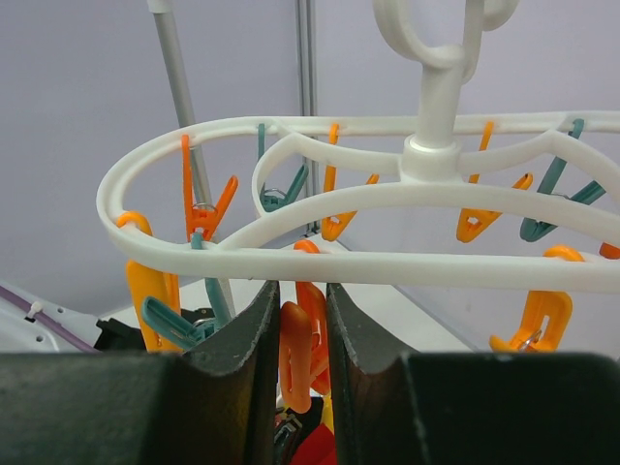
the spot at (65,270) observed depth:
29.9 inches.
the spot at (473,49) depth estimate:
5.5 inches.
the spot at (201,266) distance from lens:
5.3 inches.
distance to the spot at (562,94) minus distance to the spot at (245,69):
-12.8 inches.
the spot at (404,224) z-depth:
29.8 inches.
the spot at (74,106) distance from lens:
25.2 inches.
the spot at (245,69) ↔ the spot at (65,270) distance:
21.6 inches.
